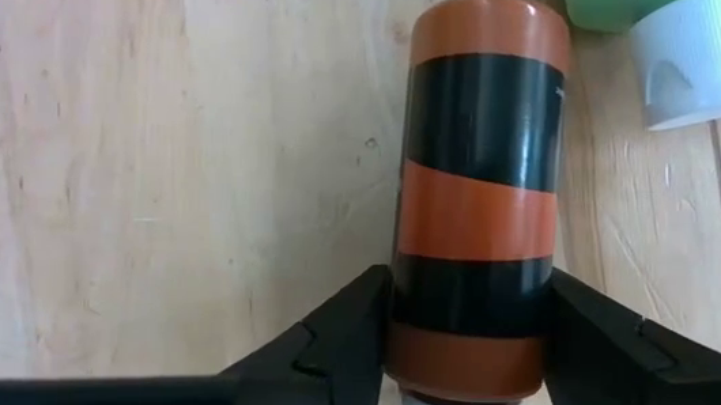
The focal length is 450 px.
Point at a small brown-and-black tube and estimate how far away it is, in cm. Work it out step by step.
Location: (475, 190)
Opposite edges: (402, 191), (555, 203)
Apparent span = √((555 − 402)² + (203 − 191)²) = 153 px
Real span ≈ 3.0 cm
Depth = focal length × real span ÷ apparent span = 450 × 3.0 ÷ 153 = 8.8 cm
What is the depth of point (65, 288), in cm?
10.4
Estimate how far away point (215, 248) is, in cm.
10.5
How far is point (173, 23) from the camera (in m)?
0.103
